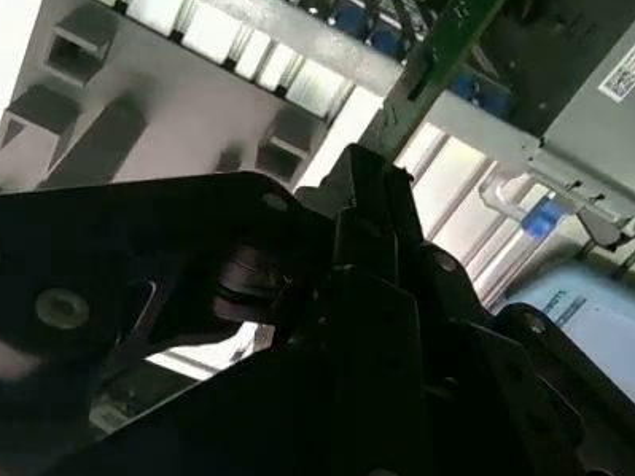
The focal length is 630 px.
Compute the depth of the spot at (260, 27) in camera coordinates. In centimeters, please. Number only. 25.0
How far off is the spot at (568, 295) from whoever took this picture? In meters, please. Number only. 0.496
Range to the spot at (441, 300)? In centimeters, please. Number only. 11.5
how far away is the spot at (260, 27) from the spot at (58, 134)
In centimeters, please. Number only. 22.4
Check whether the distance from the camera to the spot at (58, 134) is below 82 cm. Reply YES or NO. YES
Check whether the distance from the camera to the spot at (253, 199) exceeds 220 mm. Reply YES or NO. NO
